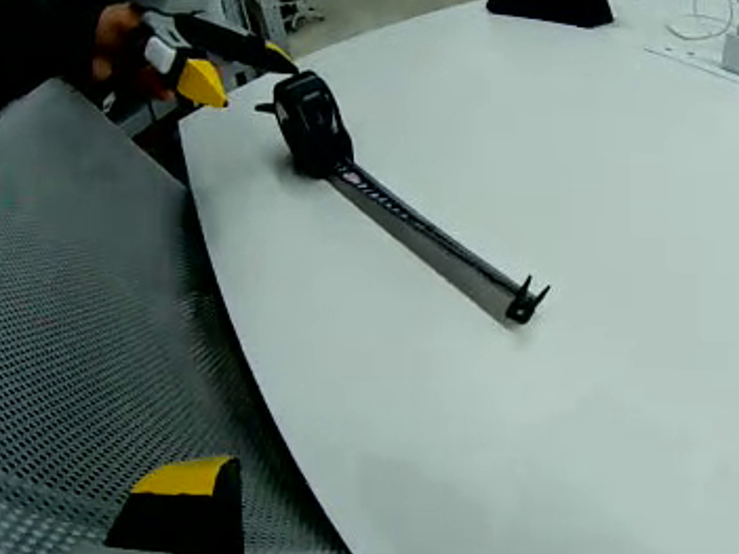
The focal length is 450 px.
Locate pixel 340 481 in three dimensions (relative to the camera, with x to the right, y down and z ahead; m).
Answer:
(-0.019, 0.099, 0.204)

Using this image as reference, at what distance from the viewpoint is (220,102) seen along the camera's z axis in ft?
0.951

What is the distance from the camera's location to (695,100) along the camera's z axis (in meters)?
0.347

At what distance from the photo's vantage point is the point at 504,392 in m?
0.210

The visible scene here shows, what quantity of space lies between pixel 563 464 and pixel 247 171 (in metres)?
0.400

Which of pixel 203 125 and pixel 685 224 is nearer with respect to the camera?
pixel 685 224

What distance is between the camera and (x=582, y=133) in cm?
34.6

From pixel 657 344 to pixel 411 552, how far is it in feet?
0.534

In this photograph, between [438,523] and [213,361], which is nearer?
[438,523]

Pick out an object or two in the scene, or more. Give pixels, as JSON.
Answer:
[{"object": "mesh chair seat", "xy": [15, 354]}]

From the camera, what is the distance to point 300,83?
0.363 m

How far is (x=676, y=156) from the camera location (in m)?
0.294

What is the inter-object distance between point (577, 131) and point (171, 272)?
36.8 centimetres

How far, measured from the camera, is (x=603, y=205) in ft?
0.911

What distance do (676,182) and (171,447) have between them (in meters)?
0.370

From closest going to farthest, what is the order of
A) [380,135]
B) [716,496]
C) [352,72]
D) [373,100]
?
[716,496] → [380,135] → [373,100] → [352,72]

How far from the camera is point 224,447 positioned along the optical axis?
0.222 metres

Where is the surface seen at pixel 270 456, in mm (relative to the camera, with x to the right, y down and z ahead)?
(-61, 99, 236)
